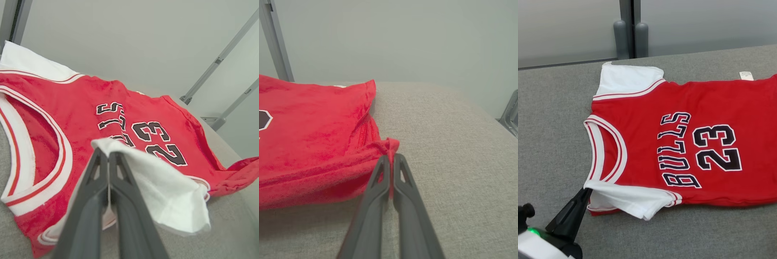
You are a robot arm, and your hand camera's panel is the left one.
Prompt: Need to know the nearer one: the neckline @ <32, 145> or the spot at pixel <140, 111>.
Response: The neckline @ <32, 145>

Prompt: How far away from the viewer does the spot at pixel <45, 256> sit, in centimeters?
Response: 15.1 centimeters

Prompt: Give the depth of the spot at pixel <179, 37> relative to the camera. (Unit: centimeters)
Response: 93.0 centimeters

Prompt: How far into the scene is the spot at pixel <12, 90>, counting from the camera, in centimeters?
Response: 24.9 centimeters

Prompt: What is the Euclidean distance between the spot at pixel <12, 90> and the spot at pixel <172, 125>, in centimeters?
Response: 30.1 centimeters

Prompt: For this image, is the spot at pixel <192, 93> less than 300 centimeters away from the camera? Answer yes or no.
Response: Yes

